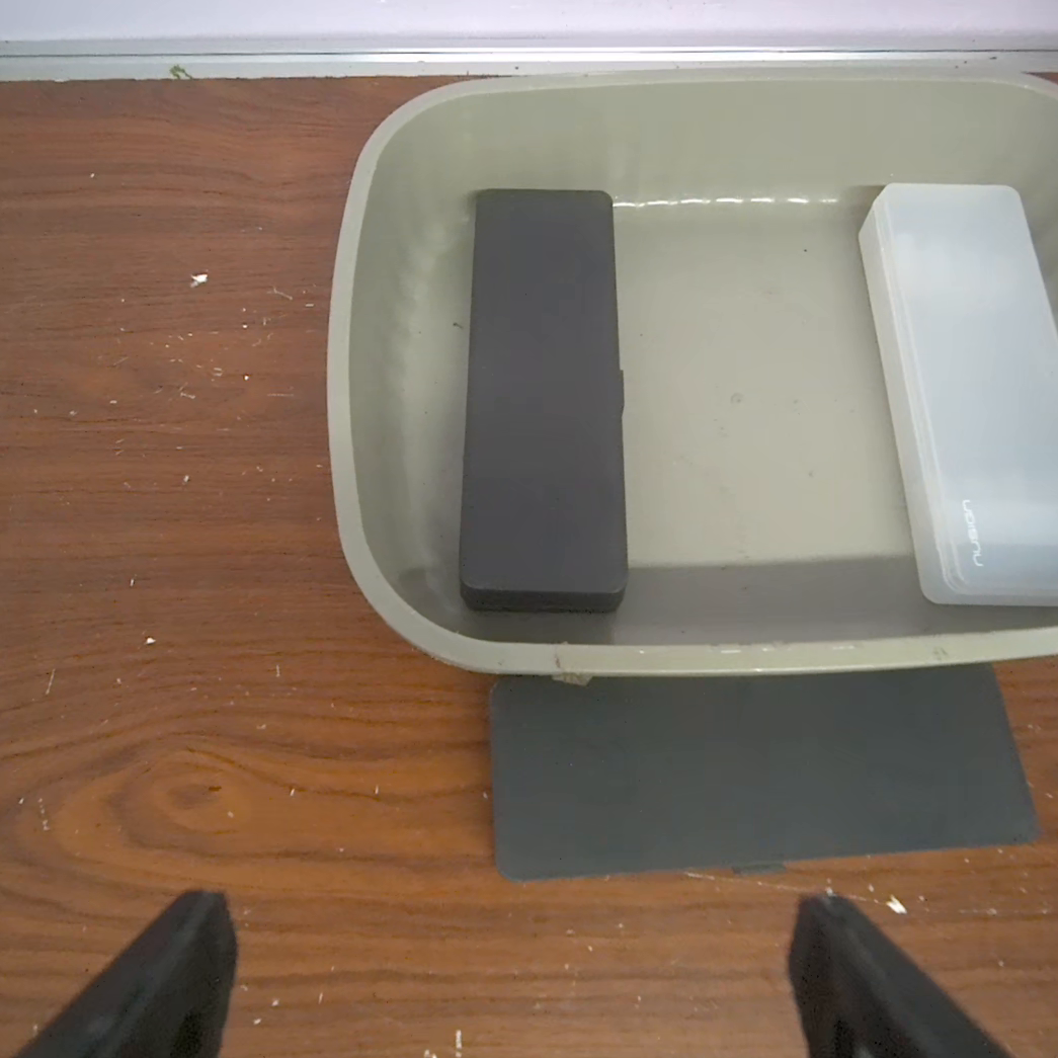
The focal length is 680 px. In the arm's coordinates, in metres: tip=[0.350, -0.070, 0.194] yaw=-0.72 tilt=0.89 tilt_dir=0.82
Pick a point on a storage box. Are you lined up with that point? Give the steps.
Storage box: pixel (743, 168)
Spot straight below the gripper: (495, 847)
Offset right in the picture ≈ 0.126 m
Offset up in the picture ≈ 0.294 m
Picture right, in the arm's axes = (cos(yaw), sin(yaw)) = (cos(-0.72), sin(-0.72)) = (0.752, -0.659)
Picture up, in the arm's axes = (-sin(yaw), cos(yaw)) = (0.659, 0.752)
Move = offset right × picture right + offset up × picture up = 0.126 × (0.752, -0.659) + 0.294 × (0.659, 0.752) = (0.288, 0.138) m
New position = tip + move = (0.350, -0.070) + (0.288, 0.138) = (0.638, 0.068) m
Length of the move = √(0.288² + 0.138²) = 0.319 m
Lined up (within 0.02 m)? 0.319 ≥ 0.02, so no
